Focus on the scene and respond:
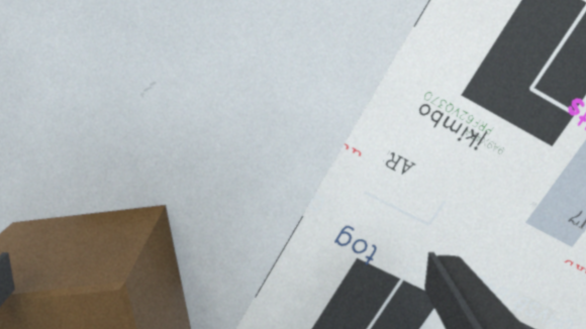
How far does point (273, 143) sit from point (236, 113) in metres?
0.013

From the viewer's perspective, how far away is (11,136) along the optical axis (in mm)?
143

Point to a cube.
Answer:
(90, 284)

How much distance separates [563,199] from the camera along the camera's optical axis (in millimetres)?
154

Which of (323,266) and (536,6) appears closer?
(536,6)

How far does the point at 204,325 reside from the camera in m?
0.164

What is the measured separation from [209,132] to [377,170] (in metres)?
0.049

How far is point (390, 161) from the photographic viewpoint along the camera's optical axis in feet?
0.488

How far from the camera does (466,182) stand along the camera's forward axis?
152 mm

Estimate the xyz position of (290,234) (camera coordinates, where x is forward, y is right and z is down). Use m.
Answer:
(0.155, -0.001, 0.021)

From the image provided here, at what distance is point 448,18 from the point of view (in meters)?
0.137

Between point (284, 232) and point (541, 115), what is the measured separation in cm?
8.0

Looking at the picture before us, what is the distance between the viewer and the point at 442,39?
0.455ft

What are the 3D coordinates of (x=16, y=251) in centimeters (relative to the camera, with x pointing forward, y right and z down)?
(12.9, -7.0, 2.2)

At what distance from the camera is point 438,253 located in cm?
15.9

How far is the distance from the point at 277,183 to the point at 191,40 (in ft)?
0.151
